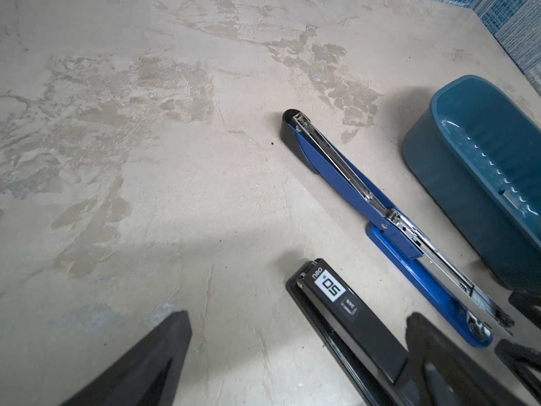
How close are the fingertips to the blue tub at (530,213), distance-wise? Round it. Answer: 0.40 metres.
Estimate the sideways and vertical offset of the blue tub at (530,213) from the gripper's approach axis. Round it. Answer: Right: 0.33 metres and down: 0.07 metres.
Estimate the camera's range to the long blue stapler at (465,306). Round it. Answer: 0.21 metres.
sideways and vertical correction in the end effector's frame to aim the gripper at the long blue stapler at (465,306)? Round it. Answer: Right: 0.16 metres and down: 0.09 metres.
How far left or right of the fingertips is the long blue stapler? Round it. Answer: Right: 0.16 metres.
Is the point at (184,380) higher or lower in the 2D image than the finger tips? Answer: Lower.
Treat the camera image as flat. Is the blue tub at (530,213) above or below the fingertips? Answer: Above.
